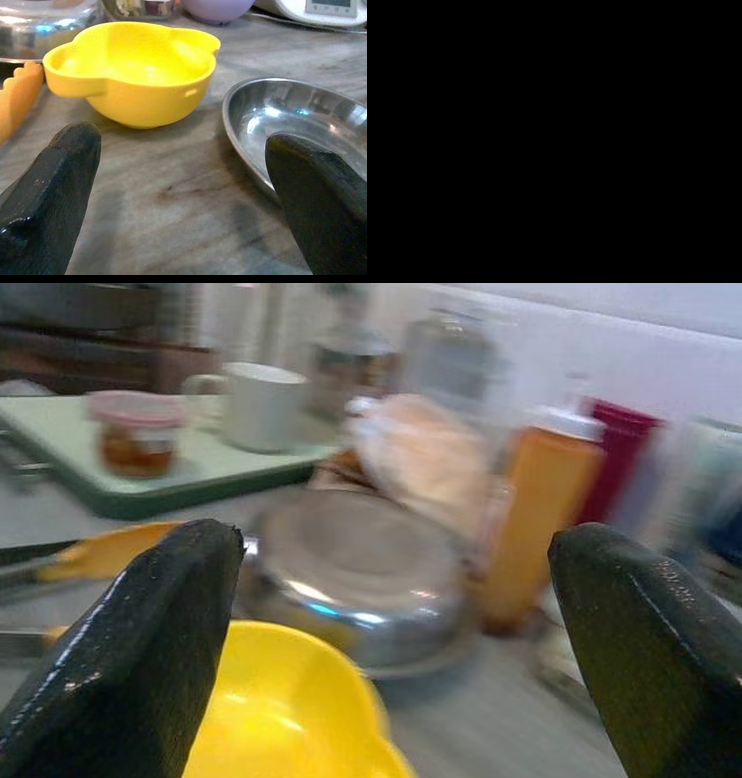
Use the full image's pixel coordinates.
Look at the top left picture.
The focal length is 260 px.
Q: How broad is the bowl at [132, 73]? Give it in centimeters.
A: Close to 10.9 cm.
Q: If I'm looking through this camera, how far away is the bowl at [132, 73]? Give it in centimeters.
A: 23.6 cm, roughly.
Q: Compute the norm of the vector from the dish at [297, 117] to the bowl at [132, 73]. Give it in centimeters.
A: roughly 15.0 cm
